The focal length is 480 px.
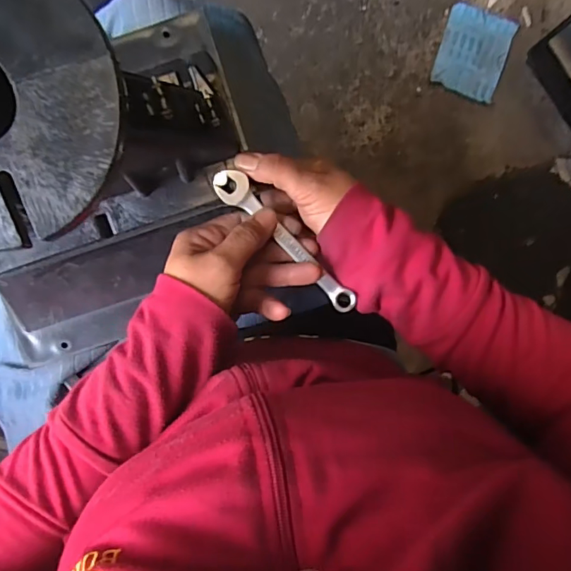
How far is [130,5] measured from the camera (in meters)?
0.440

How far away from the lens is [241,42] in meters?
0.468

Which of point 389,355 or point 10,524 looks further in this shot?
point 389,355

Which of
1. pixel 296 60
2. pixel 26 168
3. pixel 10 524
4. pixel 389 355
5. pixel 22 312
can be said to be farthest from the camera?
pixel 296 60

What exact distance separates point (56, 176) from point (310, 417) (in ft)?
0.522

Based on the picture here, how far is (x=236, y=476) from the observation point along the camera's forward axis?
20.6 centimetres

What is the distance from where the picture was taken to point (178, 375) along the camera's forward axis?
305 millimetres

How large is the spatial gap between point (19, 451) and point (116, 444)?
0.068 meters

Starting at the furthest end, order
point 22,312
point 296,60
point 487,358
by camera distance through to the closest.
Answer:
point 296,60 → point 22,312 → point 487,358

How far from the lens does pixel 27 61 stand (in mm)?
208

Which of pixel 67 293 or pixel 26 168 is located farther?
pixel 67 293

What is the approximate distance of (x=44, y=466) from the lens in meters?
0.287

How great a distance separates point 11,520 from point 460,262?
35.0 cm

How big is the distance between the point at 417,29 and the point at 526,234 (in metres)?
0.403

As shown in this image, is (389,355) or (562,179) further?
(562,179)

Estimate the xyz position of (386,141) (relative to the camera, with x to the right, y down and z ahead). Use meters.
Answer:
(0.174, -0.239, 0.882)

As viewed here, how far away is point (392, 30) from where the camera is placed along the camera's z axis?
0.896m

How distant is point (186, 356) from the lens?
0.307 metres

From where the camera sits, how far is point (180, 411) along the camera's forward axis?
12.34 inches

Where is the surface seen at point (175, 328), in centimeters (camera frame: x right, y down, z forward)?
(-7.1, 3.0, 30.2)

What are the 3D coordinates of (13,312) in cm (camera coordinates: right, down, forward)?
(-23.1, 2.6, 40.0)

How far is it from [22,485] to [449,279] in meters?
0.318

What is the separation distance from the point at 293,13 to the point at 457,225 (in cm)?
45.3
